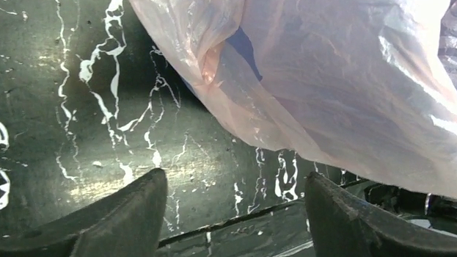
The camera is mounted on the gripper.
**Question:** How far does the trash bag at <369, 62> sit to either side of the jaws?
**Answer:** About 4.4 centimetres right.

